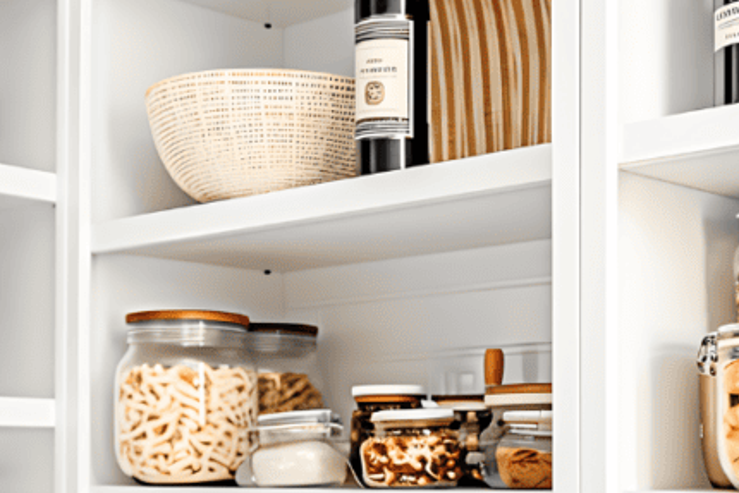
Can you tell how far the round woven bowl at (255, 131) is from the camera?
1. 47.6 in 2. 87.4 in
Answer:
2.
